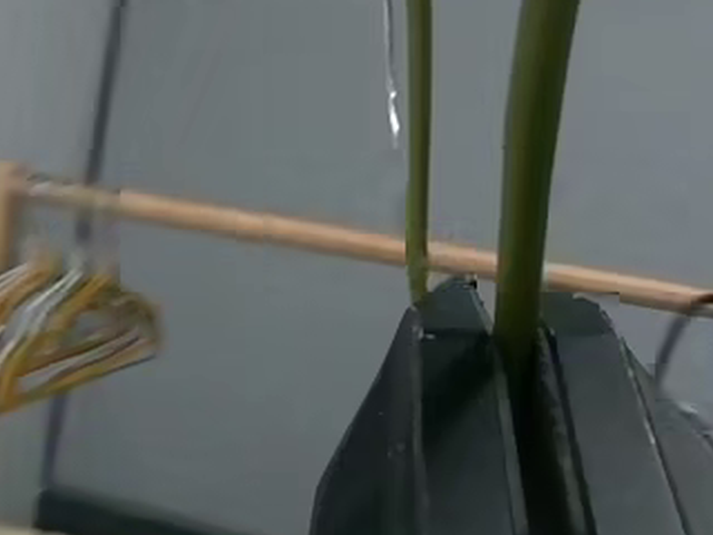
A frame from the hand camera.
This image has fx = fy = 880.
The estimated depth of the surface at <435, 480> from the camera is 6 cm.
The 3D distance between the surface at <435, 480> and the surface at <10, 266> comes to 79 cm.
The direct distance between the surface at <25, 277> and the surface at <598, 384> works out to 74 cm.
The camera's distance to the surface at <598, 384> comes out to 7 cm.
The Euclidean distance from the surface at <529, 65> to the surface at <395, 357> measures 3 cm.
Along the camera's viewing axis, the surface at <25, 277> is 75 cm out.
